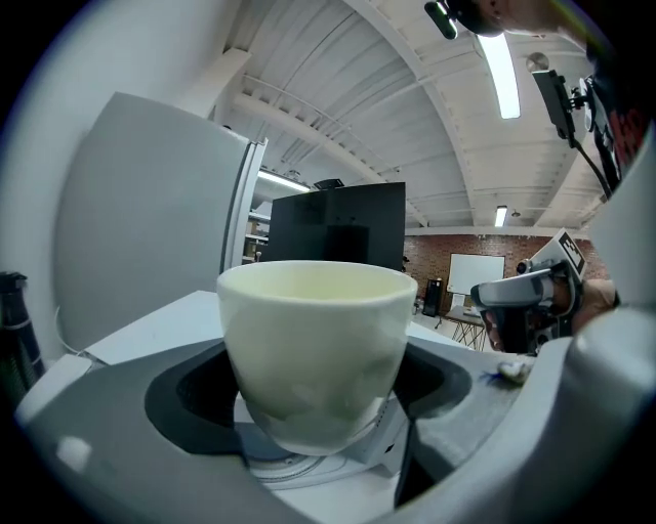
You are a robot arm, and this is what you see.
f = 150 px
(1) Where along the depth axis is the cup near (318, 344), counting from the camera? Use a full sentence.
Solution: The camera sees the cup near (318, 344) at a depth of 5.3 centimetres.
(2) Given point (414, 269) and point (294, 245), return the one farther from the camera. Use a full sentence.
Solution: Checking point (414, 269) against point (294, 245), the farther from the camera turns out to be point (414, 269).
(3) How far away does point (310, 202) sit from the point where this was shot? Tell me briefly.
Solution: The scene depth at point (310, 202) is 124.6 centimetres.
